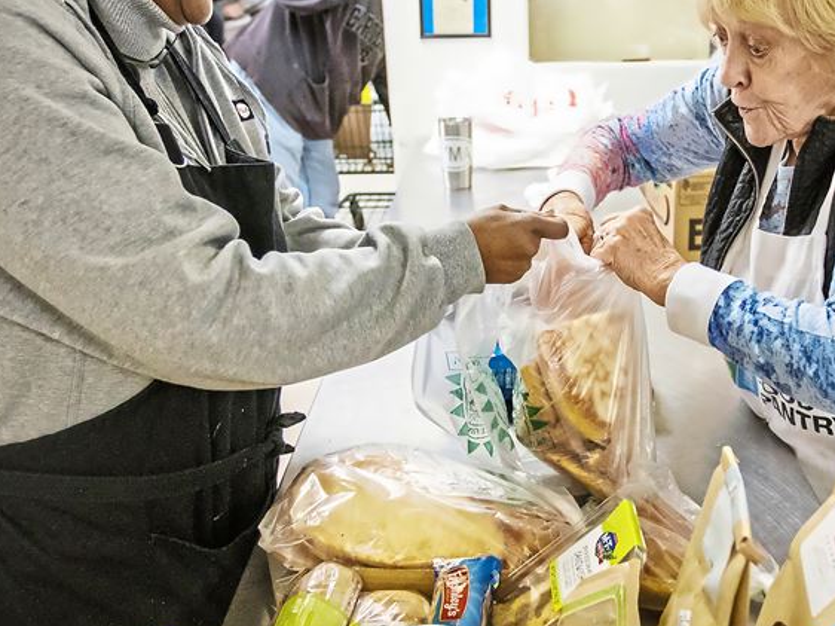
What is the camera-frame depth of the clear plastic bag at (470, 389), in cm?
127.0
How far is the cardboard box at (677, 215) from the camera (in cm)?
314.8
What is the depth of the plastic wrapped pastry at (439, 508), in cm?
105.0
